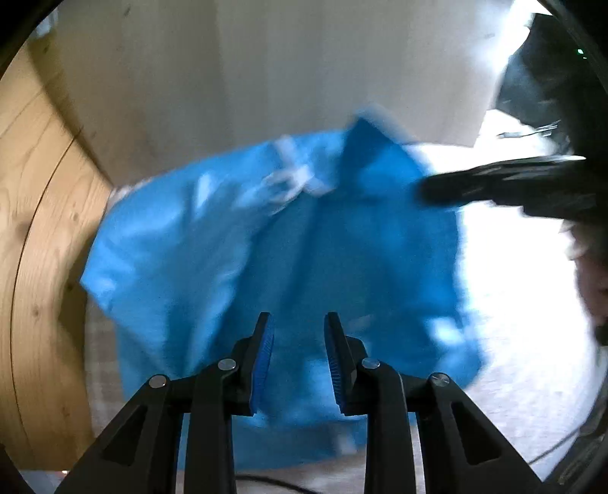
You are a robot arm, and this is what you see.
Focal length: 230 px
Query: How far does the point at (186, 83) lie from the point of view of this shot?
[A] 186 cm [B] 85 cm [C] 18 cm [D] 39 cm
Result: C
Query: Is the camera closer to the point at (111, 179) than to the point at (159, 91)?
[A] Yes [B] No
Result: B
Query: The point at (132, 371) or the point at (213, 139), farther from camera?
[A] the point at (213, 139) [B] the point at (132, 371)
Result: A
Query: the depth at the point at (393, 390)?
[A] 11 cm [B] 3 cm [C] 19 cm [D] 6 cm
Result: D
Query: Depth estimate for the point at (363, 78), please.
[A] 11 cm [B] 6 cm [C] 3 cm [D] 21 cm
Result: D
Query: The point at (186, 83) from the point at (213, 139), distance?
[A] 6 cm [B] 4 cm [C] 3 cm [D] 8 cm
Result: D
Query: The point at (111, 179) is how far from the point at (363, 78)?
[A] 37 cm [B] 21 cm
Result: A
